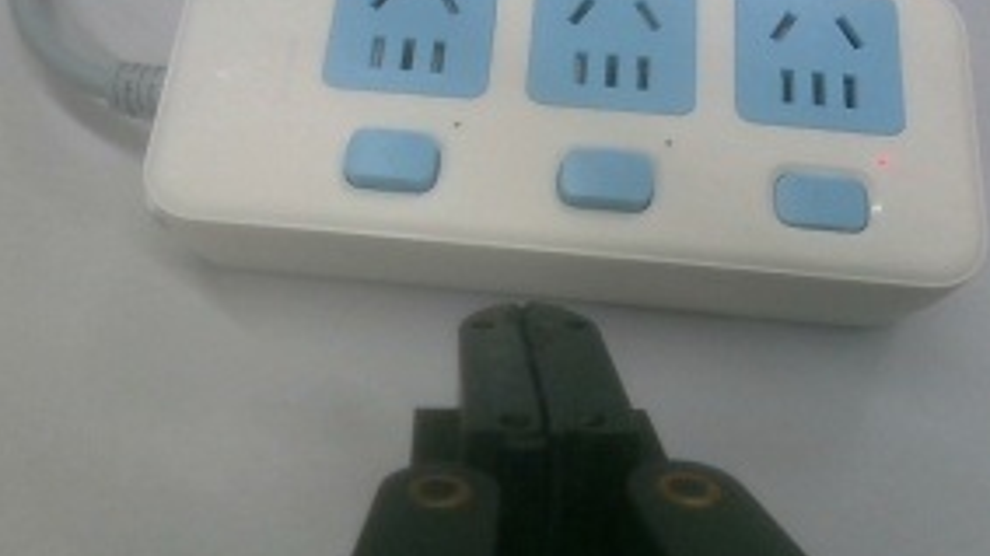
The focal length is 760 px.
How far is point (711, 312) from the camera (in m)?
0.164
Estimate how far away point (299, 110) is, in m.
0.153
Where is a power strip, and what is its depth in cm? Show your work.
Pixel: (522, 124)
Edge pixels: (167, 95), (976, 161)
Size in pixels = √((976 - 167)² + (161 - 95)²) = 812 px
True size ≈ 16.2 cm
Distance from the camera = focal length · true size / size in pixels = 760 · 16.2 / 812 = 15.2 cm
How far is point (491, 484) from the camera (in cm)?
7.5
